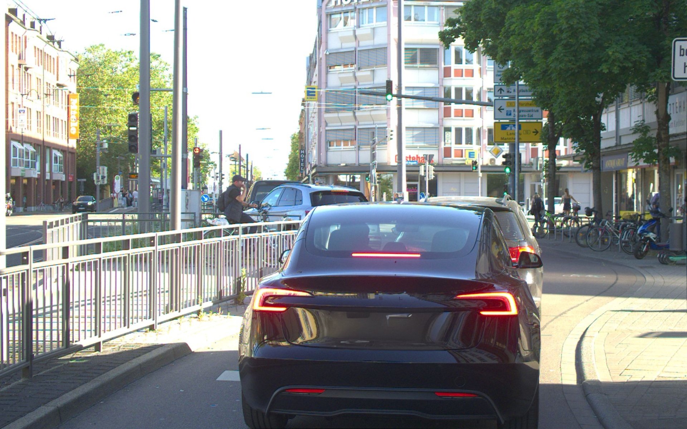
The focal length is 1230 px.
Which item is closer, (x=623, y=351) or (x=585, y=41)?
(x=623, y=351)

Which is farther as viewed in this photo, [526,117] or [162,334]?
[526,117]

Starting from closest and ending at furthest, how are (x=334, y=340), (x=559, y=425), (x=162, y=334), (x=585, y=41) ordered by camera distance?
(x=334, y=340)
(x=559, y=425)
(x=162, y=334)
(x=585, y=41)

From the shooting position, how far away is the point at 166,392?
918cm

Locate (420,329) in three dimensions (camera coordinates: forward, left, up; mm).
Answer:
(6883, -444, -664)

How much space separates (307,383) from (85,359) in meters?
3.70

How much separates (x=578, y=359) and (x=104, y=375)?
4.42m

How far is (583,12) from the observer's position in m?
27.1

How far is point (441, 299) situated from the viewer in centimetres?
682

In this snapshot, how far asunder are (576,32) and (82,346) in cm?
1987

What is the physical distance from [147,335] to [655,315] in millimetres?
6750

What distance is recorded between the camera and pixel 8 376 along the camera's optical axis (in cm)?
827

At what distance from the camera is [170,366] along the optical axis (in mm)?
10322

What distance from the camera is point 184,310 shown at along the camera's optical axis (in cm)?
1239

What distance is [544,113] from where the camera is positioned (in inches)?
1923

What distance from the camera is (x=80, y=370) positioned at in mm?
9459

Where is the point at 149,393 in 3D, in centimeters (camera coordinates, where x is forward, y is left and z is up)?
(916, 143, -136)

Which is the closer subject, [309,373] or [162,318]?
[309,373]

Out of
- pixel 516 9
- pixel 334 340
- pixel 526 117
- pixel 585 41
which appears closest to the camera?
pixel 334 340

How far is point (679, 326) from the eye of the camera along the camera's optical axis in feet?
46.1

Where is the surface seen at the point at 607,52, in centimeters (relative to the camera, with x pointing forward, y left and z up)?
(2783, -603, 356)

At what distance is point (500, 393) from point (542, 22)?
76.6 feet

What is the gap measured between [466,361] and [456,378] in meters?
0.19
